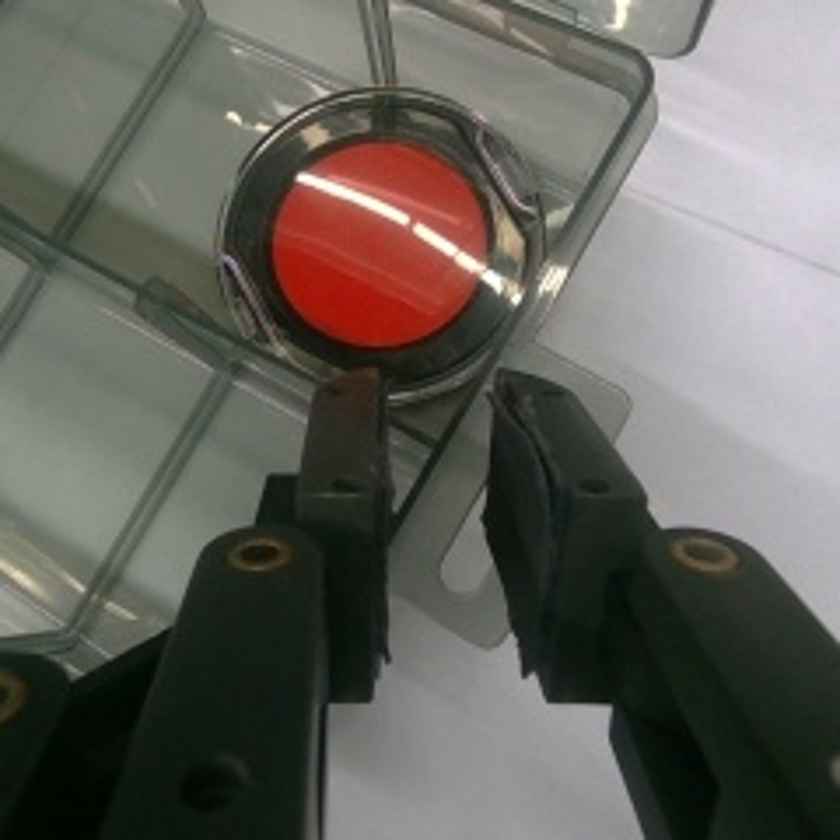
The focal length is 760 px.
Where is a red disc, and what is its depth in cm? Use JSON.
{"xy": [379, 218], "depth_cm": 14.0}
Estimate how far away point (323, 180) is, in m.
0.14
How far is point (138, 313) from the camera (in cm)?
15.4
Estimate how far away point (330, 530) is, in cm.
7.6
